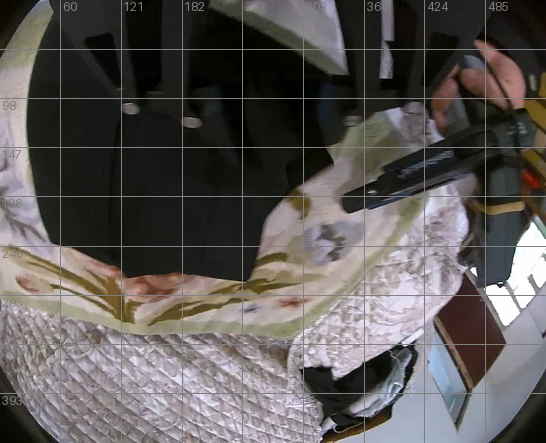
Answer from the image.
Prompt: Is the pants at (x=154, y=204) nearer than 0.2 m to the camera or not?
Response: yes

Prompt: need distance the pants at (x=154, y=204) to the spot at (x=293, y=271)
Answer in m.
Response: 0.213

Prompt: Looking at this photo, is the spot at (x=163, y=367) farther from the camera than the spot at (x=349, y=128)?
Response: yes

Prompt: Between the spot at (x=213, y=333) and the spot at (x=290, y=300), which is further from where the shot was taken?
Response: spot at (x=213, y=333)

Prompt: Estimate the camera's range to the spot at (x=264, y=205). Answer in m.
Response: 0.169

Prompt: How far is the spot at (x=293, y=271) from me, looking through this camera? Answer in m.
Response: 0.291

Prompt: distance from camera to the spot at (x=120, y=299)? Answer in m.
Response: 0.221

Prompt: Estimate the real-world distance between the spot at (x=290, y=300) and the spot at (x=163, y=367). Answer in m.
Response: 0.313

